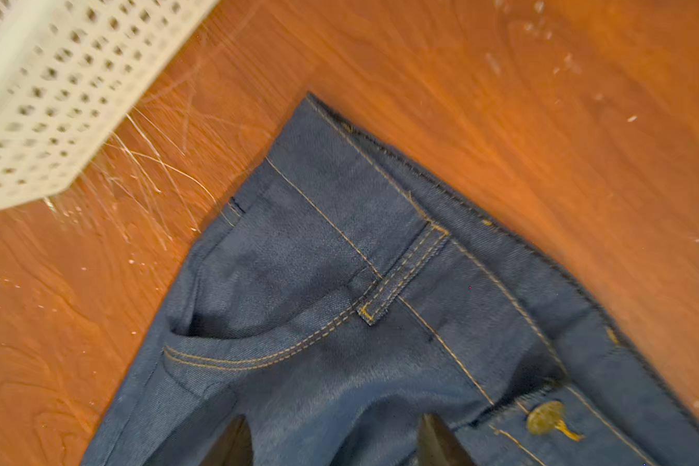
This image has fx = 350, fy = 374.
(1) If the camera wanted to lean toward the white perforated basket @ (21, 30), which way would it lean, left or right?
Solution: left
(2) Starting from the centre of the picture, which direction leads toward the white perforated basket @ (21, 30), right or left?
Solution: left
